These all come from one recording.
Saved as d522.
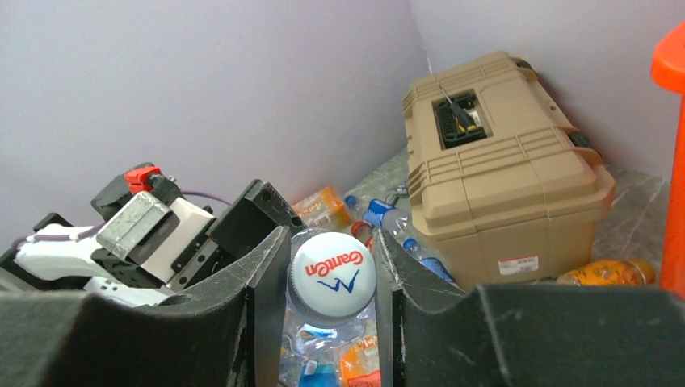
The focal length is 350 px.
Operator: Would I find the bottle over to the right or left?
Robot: right
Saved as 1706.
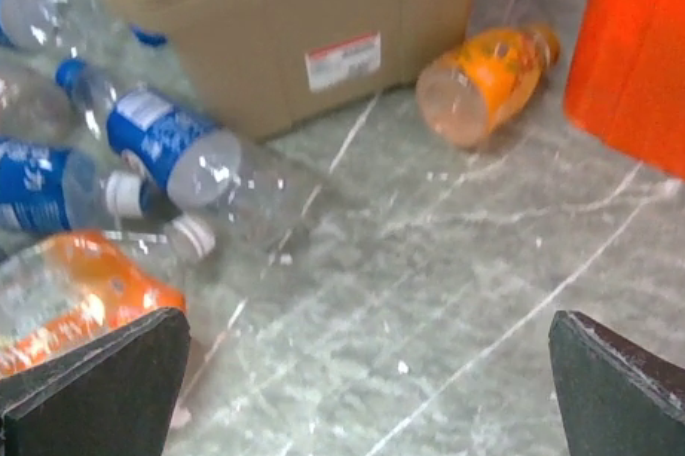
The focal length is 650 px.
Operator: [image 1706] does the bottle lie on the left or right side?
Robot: right
